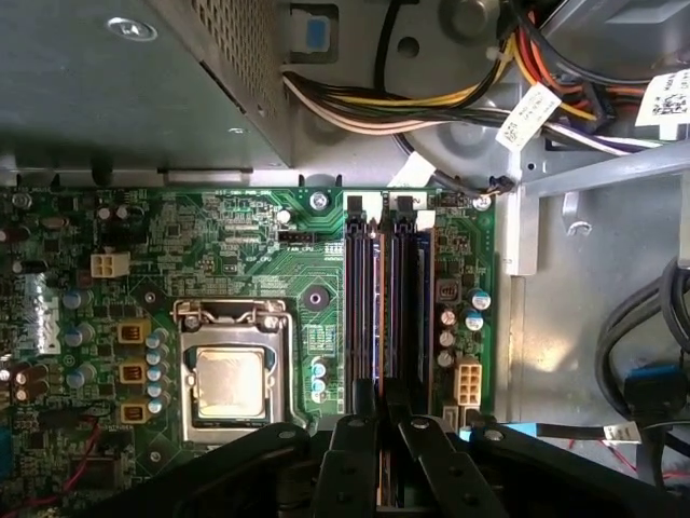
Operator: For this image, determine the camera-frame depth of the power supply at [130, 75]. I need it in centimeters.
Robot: About 7.8 centimeters
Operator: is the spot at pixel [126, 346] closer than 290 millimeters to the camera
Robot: Yes
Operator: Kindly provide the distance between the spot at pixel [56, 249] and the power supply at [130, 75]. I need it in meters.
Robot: About 0.147 meters
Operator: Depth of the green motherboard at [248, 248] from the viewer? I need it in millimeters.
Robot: About 190 millimeters
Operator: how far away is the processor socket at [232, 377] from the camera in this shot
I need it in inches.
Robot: About 7.5 inches
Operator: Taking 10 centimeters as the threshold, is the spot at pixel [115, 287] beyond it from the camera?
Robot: Yes
